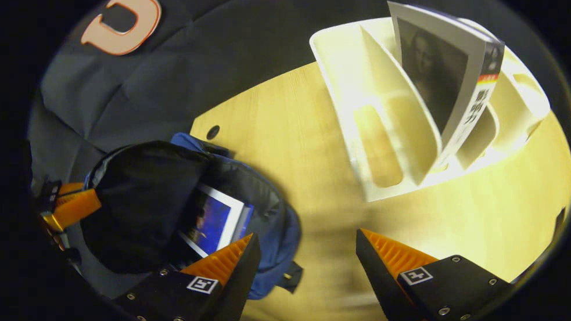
Prompt: Which is closer to the camera if you compare the blue-covered book near (213, 219) and the spot at pixel (292, 268)?
A. the spot at pixel (292, 268)
B. the blue-covered book near (213, 219)
Response: A

Prompt: How far does the schoolbag near (274, 234) lie from the point of view of this shot?
A. 192 mm
B. 377 mm
C. 269 mm
D. 137 mm
Response: C

Prompt: From where the camera sits, does the spot at pixel (409, 259) lie nearer than the bookshelf near (384, 135)?
A. No
B. Yes
Response: B

Prompt: Depth ordering question: the spot at pixel (198, 94) in front of the spot at pixel (369, 57) relative to the camera?
A. No
B. Yes
Response: A

